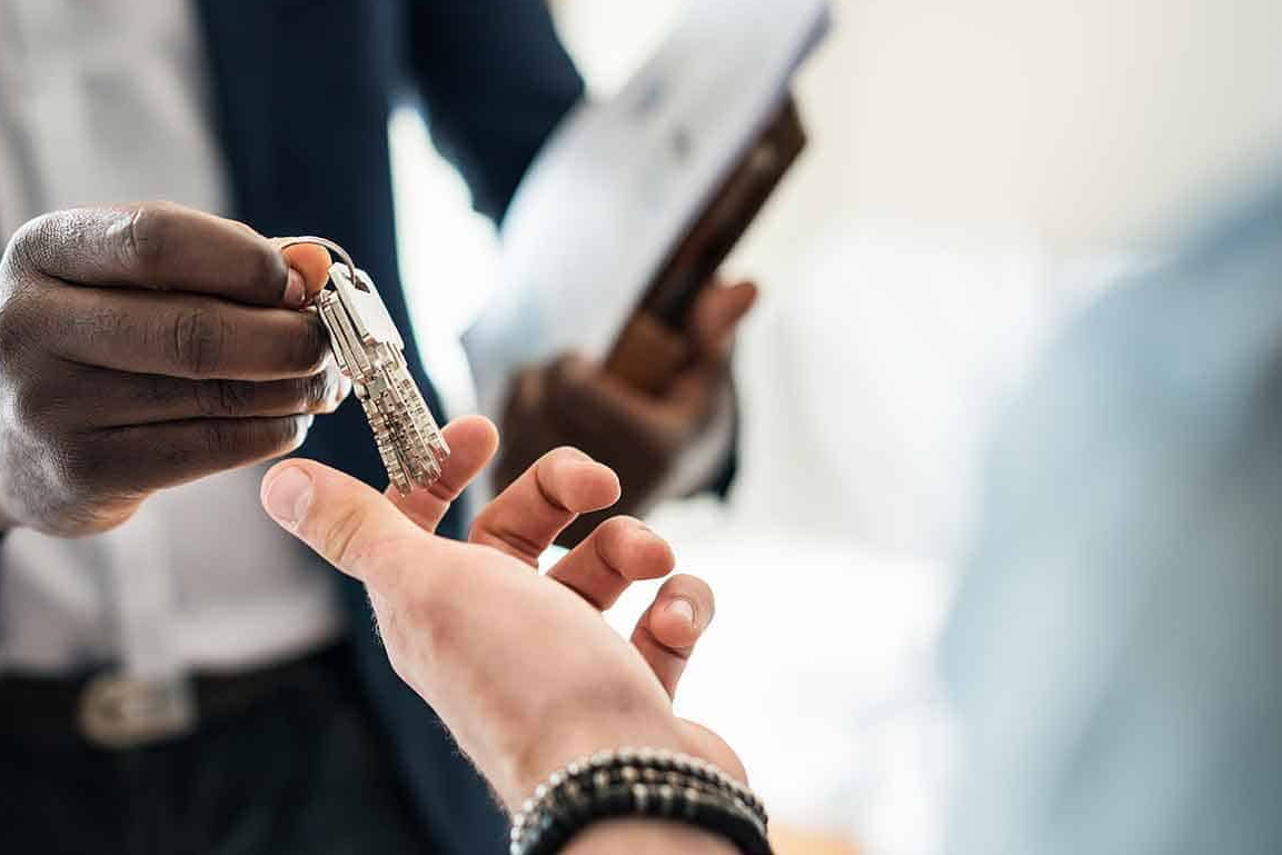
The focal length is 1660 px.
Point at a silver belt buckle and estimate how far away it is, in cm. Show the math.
Location: (135, 711)
Edge pixels: (78, 714), (197, 708)
Apparent size = √((197 - 78)² + (714 - 708)²) = 119 px
True size ≈ 4.8 cm
Depth = focal length × true size / apparent size = 1660 × 4.8 / 119 = 67.0 cm
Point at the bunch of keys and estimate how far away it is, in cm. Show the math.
Location: (380, 374)
Edge pixels: (317, 237), (427, 484)
Apparent size = √((427 - 317)² + (484 - 237)²) = 270 px
True size ≈ 7.0 cm
Depth = focal length × true size / apparent size = 1660 × 7.0 / 270 = 43.0 cm
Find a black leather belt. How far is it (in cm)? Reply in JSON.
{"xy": [147, 702], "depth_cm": 66.8}
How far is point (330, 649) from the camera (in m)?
0.713
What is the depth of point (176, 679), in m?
0.677
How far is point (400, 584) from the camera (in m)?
0.442
